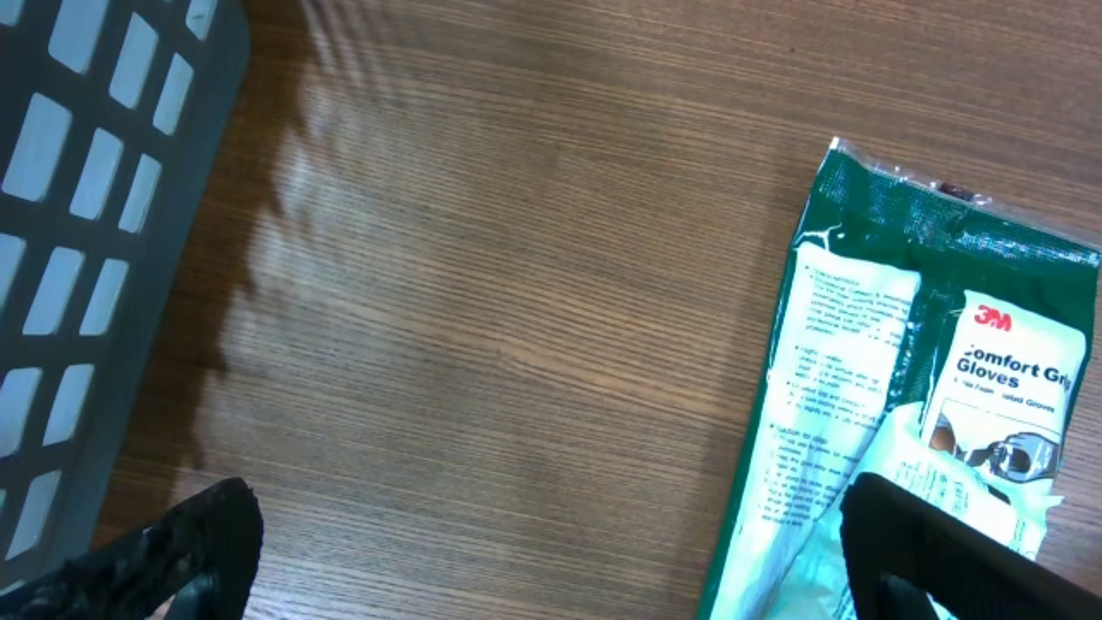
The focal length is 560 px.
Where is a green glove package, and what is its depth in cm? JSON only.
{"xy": [935, 321], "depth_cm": 23.1}
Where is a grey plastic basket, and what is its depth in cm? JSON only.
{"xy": [121, 68], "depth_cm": 16.5}
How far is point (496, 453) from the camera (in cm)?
23.6
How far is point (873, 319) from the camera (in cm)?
23.1
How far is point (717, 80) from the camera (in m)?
0.252
